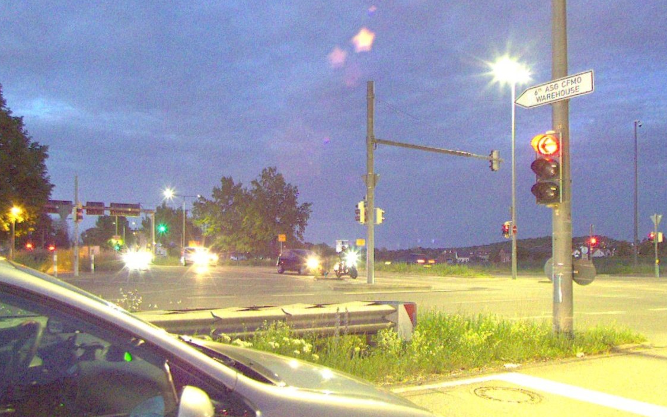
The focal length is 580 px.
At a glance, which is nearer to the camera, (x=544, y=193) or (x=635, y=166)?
(x=544, y=193)

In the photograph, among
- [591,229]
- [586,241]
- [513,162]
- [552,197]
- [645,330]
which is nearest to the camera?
[552,197]

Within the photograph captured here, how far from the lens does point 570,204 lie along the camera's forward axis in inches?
402

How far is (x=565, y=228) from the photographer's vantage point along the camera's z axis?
33.0ft

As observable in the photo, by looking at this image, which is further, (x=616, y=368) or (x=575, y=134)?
(x=575, y=134)

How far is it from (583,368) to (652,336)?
4259 millimetres

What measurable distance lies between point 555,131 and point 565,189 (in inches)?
37.0

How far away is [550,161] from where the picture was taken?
32.3 ft

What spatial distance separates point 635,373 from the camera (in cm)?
763

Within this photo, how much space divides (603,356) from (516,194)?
2636 centimetres

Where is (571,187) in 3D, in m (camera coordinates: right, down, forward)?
(3.84, -0.30, 10.11)

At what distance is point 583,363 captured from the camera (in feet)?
27.0

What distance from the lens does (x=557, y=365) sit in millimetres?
7985

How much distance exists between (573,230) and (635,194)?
158 feet

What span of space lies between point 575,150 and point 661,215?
35237 mm

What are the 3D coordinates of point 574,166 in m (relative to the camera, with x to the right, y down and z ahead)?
(3.93, -0.62, 10.20)

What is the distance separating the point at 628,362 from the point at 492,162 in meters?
22.1

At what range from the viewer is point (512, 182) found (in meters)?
34.1

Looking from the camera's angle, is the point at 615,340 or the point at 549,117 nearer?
the point at 615,340

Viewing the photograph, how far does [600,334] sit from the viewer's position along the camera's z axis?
33.4 ft

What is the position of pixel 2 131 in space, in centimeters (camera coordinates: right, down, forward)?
(-2265, -502, 3813)

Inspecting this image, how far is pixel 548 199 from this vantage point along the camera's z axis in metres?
10.0

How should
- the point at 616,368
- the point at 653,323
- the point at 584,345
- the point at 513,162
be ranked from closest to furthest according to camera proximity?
1. the point at 616,368
2. the point at 584,345
3. the point at 653,323
4. the point at 513,162
